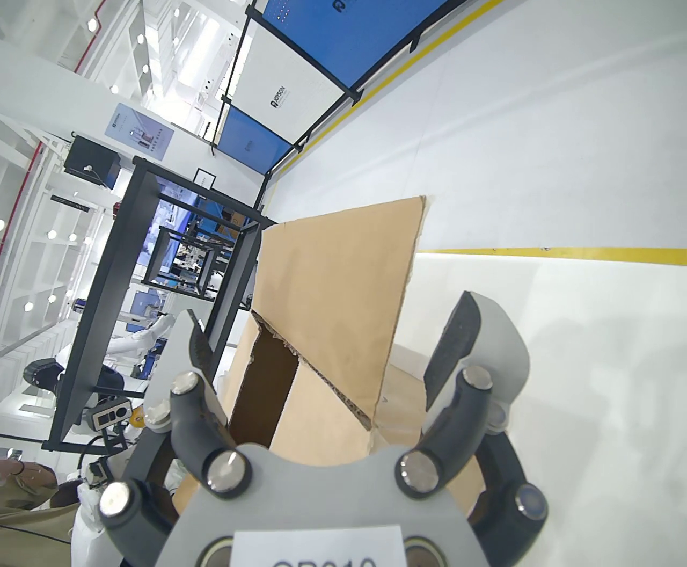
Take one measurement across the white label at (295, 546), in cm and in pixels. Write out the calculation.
True size: about 3.6 cm
Edges: (232, 546), (403, 546)
Size in pixels = 403 - 232 = 171 px
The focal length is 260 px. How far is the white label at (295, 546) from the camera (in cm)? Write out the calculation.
Depth = focal length * true size / size in pixels = 260 * 3.6 / 171 = 5.5 cm
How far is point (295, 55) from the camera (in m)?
2.248
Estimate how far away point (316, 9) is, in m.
1.798
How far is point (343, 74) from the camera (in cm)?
233.6
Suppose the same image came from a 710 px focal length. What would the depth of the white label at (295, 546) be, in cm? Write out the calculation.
Depth = focal length * true size / size in pixels = 710 * 3.6 / 171 = 14.9 cm
